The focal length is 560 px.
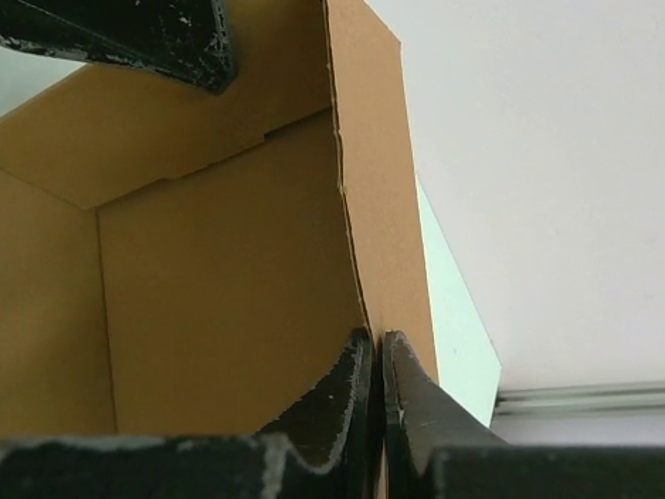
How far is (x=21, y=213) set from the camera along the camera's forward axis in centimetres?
26.2

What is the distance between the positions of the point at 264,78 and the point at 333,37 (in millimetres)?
54

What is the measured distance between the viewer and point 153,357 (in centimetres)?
26.1

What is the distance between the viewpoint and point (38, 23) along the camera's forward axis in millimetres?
151

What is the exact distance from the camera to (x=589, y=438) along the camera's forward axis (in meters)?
0.68

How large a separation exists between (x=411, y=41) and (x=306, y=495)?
1.866ft

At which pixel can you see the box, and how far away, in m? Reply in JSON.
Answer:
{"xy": [204, 289], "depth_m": 0.248}

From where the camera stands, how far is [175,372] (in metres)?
0.25

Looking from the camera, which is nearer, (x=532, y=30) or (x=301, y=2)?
(x=301, y=2)

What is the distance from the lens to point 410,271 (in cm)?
18.5

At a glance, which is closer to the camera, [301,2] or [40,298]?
[301,2]

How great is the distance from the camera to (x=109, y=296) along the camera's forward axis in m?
0.28

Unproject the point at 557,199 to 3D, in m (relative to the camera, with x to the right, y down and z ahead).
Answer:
(0.245, -0.055, 0.587)

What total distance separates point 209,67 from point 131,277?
0.423 ft

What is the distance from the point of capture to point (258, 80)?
20.9 cm

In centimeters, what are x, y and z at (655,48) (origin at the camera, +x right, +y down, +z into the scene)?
(28.3, -17.7, 46.9)

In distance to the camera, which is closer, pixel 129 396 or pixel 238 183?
pixel 238 183

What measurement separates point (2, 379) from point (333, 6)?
20.2 centimetres
